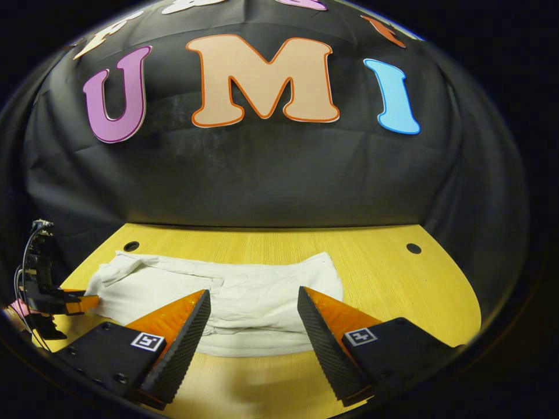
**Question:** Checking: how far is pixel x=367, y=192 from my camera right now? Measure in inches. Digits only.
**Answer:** 19.8

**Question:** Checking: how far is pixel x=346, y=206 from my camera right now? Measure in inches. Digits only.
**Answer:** 20.5

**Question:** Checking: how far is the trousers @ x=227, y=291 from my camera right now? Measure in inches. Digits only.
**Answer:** 13.1

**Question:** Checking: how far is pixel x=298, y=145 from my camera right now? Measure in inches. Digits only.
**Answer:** 16.8

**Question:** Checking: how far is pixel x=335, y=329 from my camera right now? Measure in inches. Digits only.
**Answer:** 3.4

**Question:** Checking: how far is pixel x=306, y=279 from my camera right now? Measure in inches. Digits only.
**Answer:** 14.0

